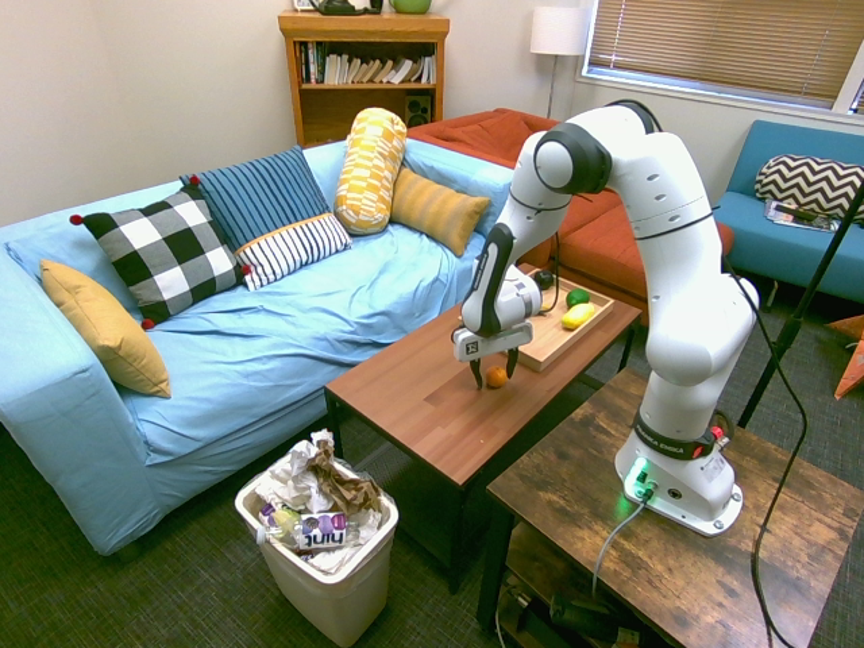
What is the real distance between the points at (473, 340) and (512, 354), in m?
0.13
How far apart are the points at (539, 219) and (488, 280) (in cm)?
15.5
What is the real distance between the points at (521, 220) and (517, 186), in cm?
6.1
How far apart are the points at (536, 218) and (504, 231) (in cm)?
6.3
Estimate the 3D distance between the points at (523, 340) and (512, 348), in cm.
3.3
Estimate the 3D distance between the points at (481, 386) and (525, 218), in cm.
50.6
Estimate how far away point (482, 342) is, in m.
1.27
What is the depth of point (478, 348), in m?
1.27
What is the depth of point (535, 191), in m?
0.94
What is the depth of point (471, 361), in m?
1.29
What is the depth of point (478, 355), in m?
1.28
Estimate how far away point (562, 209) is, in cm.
96.0
